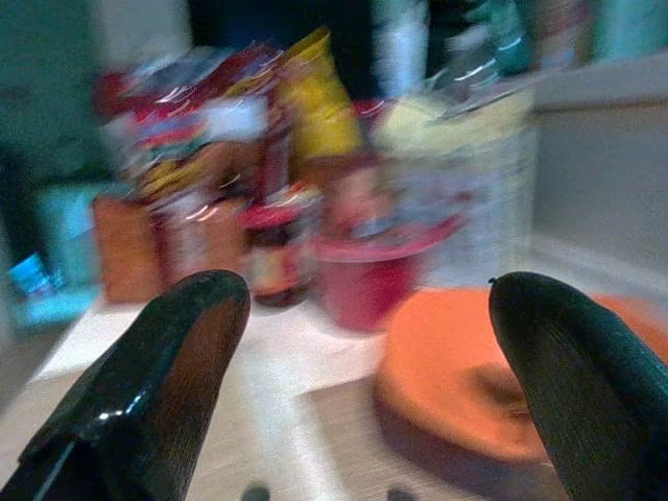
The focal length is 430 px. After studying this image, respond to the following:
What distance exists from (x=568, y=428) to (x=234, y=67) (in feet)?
1.580

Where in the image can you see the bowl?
[491, 365]

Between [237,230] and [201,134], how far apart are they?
113 millimetres

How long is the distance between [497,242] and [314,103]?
0.885 feet

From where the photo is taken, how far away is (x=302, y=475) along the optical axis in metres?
0.248

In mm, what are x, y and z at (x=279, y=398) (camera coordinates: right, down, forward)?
(-47, 113, 320)

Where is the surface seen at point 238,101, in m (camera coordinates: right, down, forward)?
(-0.112, -0.163, 0.463)

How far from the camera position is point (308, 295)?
1.617 ft

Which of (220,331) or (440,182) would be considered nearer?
(220,331)

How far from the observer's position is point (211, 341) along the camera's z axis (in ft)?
0.261

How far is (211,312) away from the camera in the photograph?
7.9 centimetres

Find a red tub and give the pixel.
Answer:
(377, 278)

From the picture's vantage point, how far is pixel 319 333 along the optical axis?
425 mm

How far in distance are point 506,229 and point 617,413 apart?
18.57 inches

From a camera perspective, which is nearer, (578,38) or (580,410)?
(580,410)

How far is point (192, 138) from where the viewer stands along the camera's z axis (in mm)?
465

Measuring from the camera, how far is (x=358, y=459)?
10.12 inches

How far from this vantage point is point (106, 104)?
454 millimetres

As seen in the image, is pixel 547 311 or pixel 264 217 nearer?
pixel 547 311
